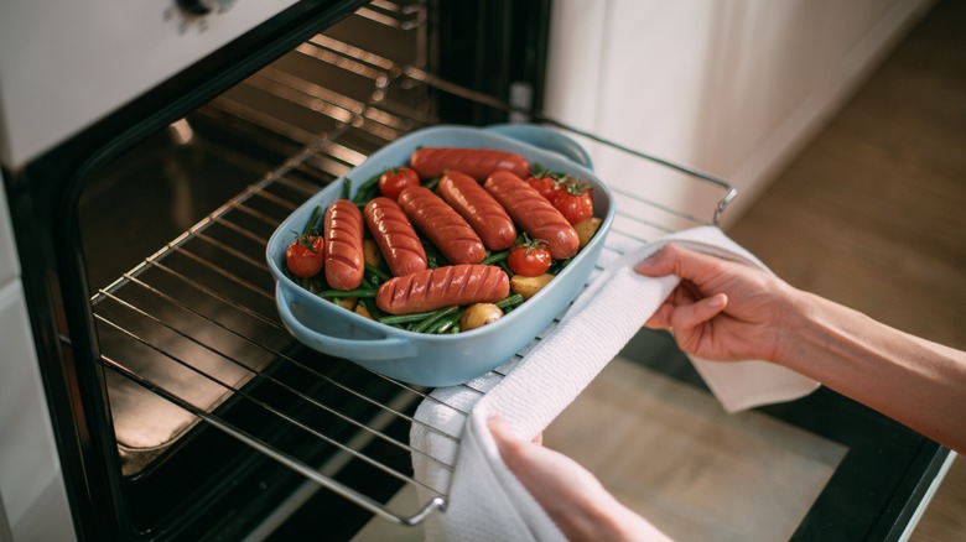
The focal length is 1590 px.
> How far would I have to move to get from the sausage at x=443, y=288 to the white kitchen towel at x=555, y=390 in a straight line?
0.13 metres
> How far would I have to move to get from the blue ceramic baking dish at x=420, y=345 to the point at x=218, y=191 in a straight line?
0.66 metres
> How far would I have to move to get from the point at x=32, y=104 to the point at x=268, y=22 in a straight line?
0.25 metres
